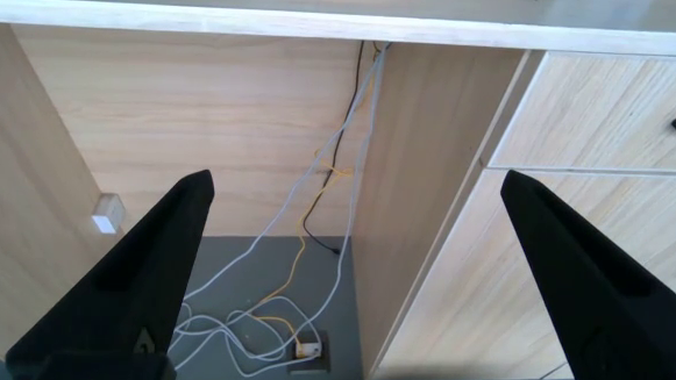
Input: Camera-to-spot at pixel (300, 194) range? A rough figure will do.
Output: 1124 millimeters
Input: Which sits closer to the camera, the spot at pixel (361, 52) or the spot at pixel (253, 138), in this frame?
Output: the spot at pixel (361, 52)
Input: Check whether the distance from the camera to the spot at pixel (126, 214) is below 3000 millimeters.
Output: yep
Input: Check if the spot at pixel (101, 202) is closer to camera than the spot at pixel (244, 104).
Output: nope
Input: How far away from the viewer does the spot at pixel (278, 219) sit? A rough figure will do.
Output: 1200 millimeters
